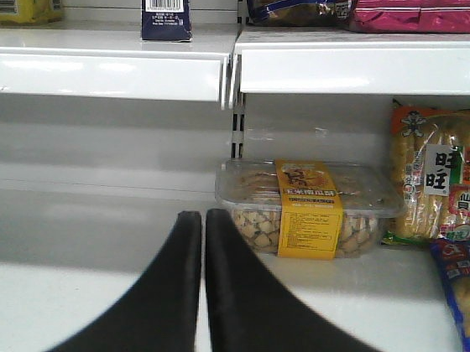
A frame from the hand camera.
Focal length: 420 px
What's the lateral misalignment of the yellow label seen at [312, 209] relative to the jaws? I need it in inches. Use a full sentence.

Measured left/right from the fingertips, the yellow label seen at [312, 209] sits 5.5 in to the right.

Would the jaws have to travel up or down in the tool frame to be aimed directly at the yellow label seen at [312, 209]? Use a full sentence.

In the end effector's frame, the vertical direction toward the yellow label seen at [312, 209] is down.

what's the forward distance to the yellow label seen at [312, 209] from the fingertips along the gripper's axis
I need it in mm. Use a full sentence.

In the gripper's forward direction, the gap from the tips to the yellow label seen at [312, 209] measures 342 mm.

